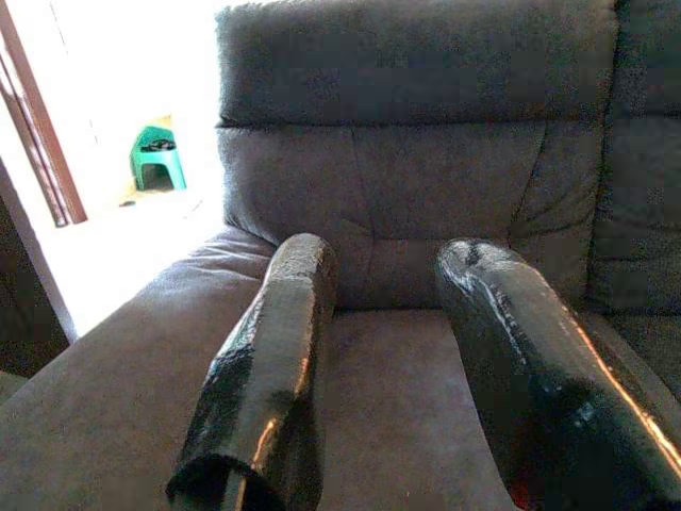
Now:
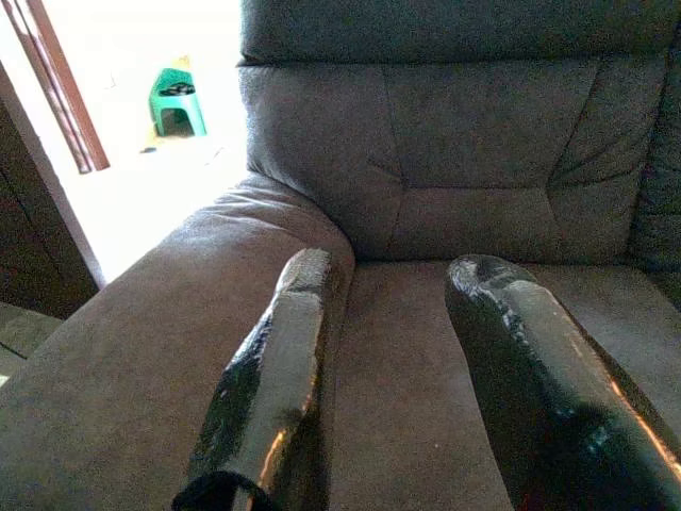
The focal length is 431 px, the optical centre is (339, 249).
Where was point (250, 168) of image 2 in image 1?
[227, 222]
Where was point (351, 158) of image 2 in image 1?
[323, 212]
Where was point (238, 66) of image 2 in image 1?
[217, 127]
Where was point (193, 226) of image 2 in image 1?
[168, 278]
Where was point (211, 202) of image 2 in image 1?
[187, 255]
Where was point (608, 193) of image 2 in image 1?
[563, 242]
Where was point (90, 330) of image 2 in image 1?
[60, 384]
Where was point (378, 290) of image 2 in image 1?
[351, 339]
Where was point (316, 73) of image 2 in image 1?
[290, 135]
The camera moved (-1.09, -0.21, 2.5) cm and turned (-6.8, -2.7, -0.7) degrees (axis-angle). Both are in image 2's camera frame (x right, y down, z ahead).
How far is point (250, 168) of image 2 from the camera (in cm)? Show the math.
Match in image 1: (227, 222)
Lens distortion: small
With the camera's turn undone = (227, 222) rotated by (6.8, 2.7, 0.7) degrees = (248, 169)
Disparity in x = 248 - 250 = -2 px, too small to triangulate
Estimated depth ≈ 77.7 cm
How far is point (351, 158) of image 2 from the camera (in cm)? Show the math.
Match in image 1: (323, 212)
Lens distortion: small
With the camera's turn undone = (323, 212) rotated by (6.8, 2.7, 0.7) degrees = (344, 160)
Disparity in x = 344 - 351 = -7 px, too small to triangulate
Estimated depth ≈ 69.0 cm
